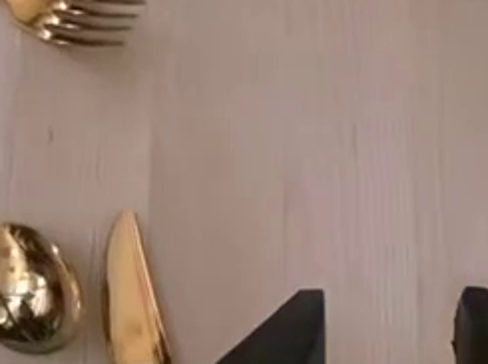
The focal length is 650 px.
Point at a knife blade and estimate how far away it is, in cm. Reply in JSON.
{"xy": [136, 341], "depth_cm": 20.9}
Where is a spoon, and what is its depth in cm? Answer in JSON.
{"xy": [14, 289], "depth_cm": 19.5}
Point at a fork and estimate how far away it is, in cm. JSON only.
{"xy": [54, 6], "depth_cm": 22.7}
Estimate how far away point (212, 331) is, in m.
0.215
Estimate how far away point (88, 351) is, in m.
0.210
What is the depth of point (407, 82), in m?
0.240
